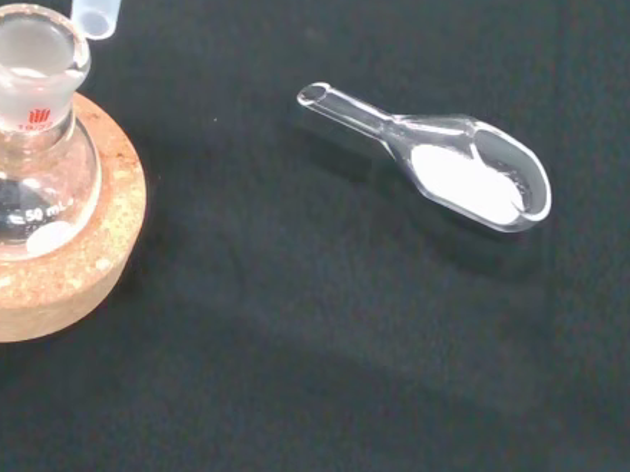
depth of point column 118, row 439 around 10.2 in
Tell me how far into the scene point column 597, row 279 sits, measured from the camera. around 14.1 in
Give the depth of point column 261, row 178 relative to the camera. around 12.6 in
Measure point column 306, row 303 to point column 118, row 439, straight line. around 3.1 in
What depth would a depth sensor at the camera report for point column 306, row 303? around 12.0 in
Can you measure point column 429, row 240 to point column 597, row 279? around 2.9 in
